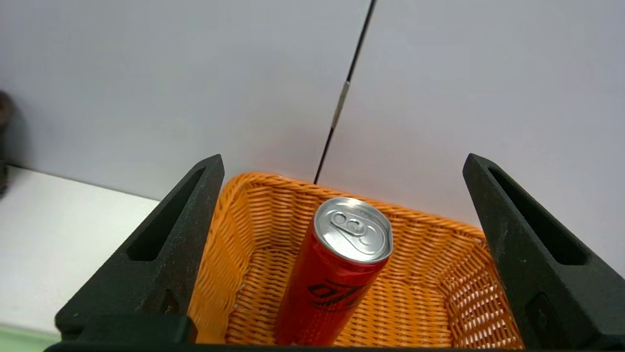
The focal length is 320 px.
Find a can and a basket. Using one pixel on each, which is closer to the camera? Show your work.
Can: pixel (337, 274), depth: about 19.3 cm
Basket: pixel (440, 292), depth: about 36.0 cm
Comparison: 19.3 < 36.0
Answer: can
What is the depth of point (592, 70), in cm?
23.6
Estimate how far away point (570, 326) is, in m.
0.064
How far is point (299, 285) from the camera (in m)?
0.222
